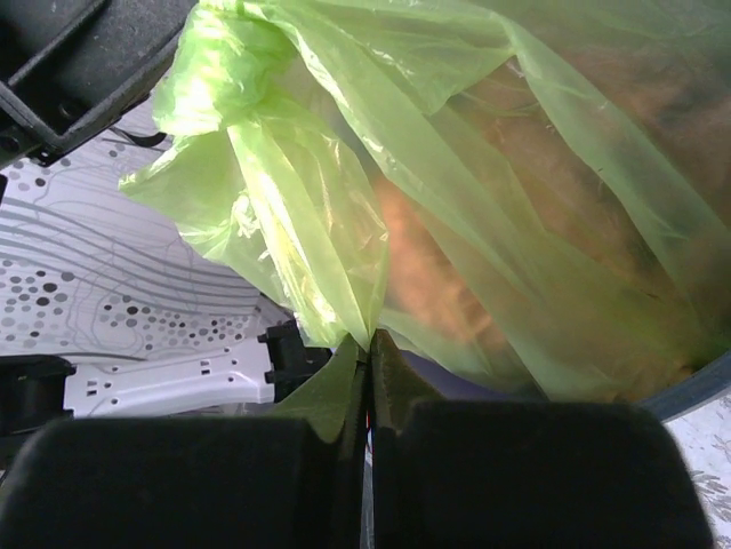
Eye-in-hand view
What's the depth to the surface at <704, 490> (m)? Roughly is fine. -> Somewhere near 0.33 meters.
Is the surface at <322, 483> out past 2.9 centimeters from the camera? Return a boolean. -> true
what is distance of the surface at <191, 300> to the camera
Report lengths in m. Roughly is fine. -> 0.77 meters.
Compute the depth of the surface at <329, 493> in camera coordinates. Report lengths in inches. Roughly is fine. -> Its depth is about 2 inches.
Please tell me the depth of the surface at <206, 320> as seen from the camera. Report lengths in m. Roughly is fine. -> I'd say 0.81 meters.
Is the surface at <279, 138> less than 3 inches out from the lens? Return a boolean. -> false
